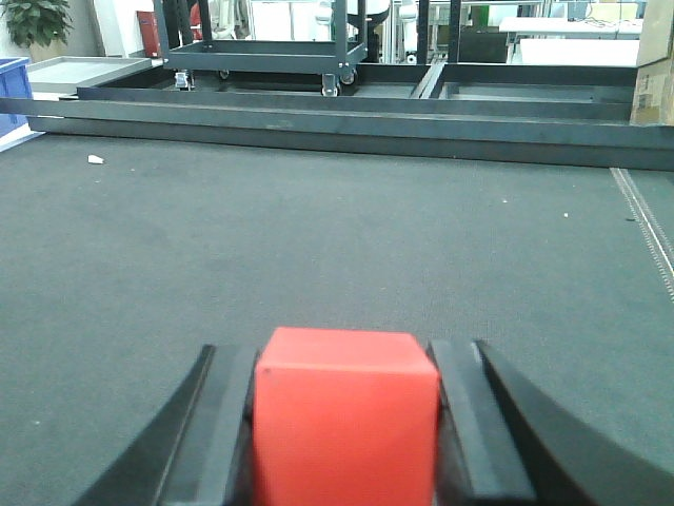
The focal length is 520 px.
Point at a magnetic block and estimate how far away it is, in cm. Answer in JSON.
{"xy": [344, 410], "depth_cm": 9.1}
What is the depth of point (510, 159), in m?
0.963
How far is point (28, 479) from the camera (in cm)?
41.6
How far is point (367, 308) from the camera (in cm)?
60.1
